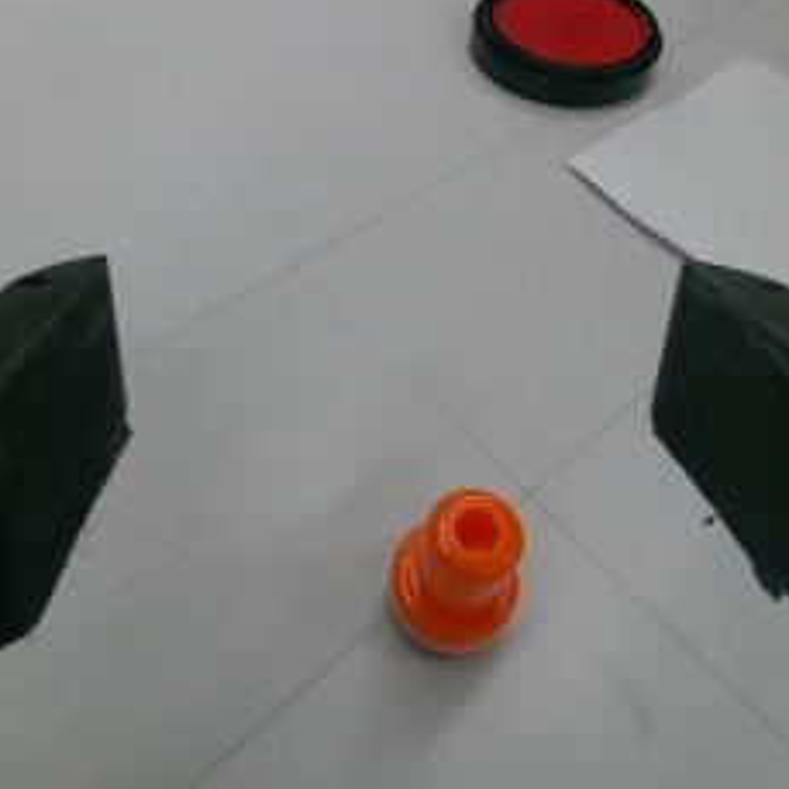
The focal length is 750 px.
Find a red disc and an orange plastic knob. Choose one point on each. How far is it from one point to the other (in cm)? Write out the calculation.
Red disc: pixel (563, 22), depth ~ 27.3 cm
Orange plastic knob: pixel (456, 559), depth ~ 13.1 cm
Offset across the image ~ 17.3 cm
Depth offset = 27.3 - 13.1 = 14.2 cm
Straight-line distance = sqrt(offset across the image**2 + depth offset**2) = sqrt(17.3**2 + 14.2**2) = 22.4 cm
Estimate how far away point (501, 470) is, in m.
0.180
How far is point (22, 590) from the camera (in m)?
0.078
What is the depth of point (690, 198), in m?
0.238
